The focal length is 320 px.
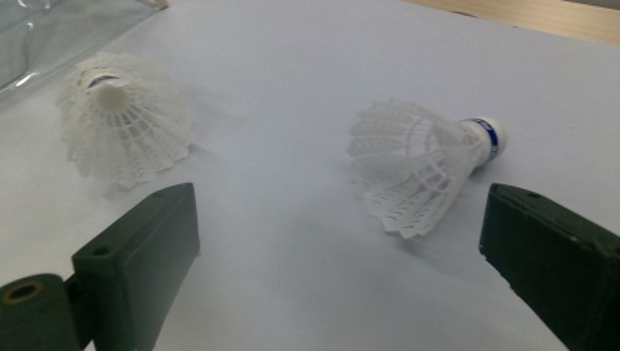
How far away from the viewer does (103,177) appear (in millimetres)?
191

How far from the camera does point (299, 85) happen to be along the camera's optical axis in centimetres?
22.9

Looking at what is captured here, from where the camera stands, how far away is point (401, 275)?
14.6 cm

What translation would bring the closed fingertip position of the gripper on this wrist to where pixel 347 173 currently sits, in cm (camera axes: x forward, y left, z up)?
(6.9, -1.3, 0.7)

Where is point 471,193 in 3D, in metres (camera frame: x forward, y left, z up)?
(0.168, -0.086, -0.010)

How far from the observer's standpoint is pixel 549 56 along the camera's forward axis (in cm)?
22.8

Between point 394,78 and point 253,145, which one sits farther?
point 394,78

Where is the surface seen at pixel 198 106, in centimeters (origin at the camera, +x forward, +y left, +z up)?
(22.3, 7.8, 4.8)

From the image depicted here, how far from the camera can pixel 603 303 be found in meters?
0.060

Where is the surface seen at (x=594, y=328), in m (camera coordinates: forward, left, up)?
(0.062, -0.056, -0.030)

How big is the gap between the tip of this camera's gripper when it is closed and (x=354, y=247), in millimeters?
54

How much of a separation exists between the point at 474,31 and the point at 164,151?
25.0 centimetres

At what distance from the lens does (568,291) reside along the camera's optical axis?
0.219 feet

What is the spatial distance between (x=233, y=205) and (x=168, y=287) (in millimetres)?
100

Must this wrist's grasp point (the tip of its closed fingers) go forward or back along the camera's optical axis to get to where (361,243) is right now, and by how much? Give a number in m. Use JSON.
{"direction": "forward", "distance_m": 0.044}

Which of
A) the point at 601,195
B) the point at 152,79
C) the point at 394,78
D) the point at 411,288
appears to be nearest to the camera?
the point at 411,288

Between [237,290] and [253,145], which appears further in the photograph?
[253,145]

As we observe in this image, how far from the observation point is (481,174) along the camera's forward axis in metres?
0.175

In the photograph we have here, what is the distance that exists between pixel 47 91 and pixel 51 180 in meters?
0.097

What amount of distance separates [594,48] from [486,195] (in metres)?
0.164

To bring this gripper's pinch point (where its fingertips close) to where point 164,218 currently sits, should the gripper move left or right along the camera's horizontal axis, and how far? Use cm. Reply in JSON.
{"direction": "left", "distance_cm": 4.3}

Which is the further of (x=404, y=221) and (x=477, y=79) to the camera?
(x=477, y=79)

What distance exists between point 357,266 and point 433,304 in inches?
1.42

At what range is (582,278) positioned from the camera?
0.064 meters

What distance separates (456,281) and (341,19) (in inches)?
9.01

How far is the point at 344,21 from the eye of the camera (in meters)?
0.272

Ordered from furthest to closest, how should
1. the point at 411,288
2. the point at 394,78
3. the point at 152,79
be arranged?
the point at 394,78 > the point at 152,79 > the point at 411,288
